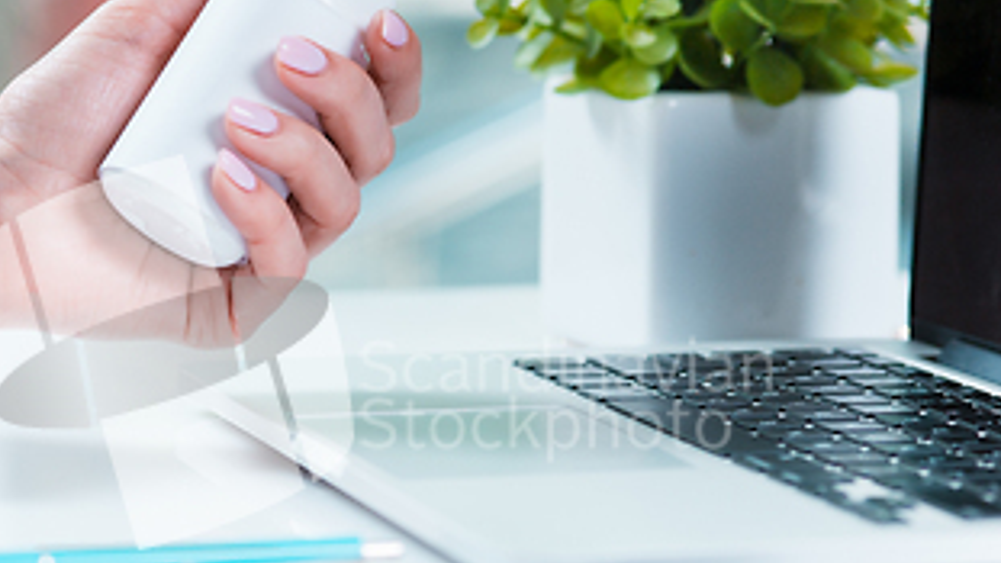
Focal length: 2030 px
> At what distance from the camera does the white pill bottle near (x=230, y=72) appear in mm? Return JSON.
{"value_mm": 531}
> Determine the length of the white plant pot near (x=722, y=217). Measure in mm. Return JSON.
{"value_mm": 120}
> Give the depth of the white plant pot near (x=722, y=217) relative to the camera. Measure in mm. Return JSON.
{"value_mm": 685}
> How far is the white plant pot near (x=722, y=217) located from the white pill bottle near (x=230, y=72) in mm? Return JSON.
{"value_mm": 221}
